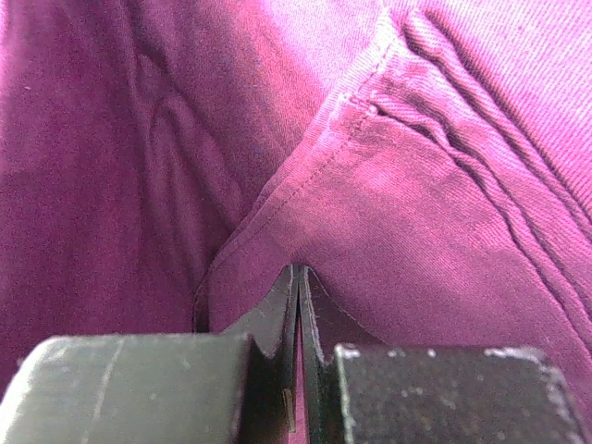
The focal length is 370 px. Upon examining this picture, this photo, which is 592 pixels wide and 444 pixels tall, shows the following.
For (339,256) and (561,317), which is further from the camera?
(339,256)

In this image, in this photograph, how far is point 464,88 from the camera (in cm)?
7.5

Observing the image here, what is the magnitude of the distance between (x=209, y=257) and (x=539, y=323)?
0.159 metres

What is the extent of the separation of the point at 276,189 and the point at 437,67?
0.076 meters

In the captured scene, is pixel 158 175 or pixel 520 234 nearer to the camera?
pixel 520 234

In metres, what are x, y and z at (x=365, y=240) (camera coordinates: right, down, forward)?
(0.020, 0.004, 0.118)

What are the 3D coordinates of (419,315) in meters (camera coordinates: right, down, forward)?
(0.034, 0.026, 0.108)

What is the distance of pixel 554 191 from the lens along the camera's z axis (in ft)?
0.235

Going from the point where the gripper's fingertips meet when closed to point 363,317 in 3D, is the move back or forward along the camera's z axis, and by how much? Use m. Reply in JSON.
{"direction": "back", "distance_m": 0.021}

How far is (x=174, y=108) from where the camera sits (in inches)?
6.98

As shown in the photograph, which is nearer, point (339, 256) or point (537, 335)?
point (537, 335)

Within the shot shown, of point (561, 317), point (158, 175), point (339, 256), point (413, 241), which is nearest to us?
point (561, 317)

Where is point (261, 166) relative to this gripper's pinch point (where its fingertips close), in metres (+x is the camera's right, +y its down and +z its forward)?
(-0.017, -0.044, 0.009)

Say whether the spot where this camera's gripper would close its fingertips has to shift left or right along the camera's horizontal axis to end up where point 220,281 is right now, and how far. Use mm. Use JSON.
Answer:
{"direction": "left", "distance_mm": 42}

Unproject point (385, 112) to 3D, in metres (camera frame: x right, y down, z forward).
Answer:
(0.018, -0.026, 0.081)

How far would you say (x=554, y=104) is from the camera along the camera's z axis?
2.66 inches

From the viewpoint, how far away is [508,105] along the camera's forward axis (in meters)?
0.073

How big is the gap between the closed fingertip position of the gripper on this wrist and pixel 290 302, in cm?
4.6

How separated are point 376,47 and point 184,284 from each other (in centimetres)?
16.5

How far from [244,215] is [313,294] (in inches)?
3.25

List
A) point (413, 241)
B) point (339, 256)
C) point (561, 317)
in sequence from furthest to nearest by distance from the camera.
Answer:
point (339, 256), point (413, 241), point (561, 317)

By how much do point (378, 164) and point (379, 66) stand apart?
2.4 centimetres

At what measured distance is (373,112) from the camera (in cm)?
7.9

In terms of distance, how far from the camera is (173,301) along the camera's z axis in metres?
0.203

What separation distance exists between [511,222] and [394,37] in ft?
0.153

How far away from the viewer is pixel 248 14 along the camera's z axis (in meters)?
0.128

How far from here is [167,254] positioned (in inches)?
7.83
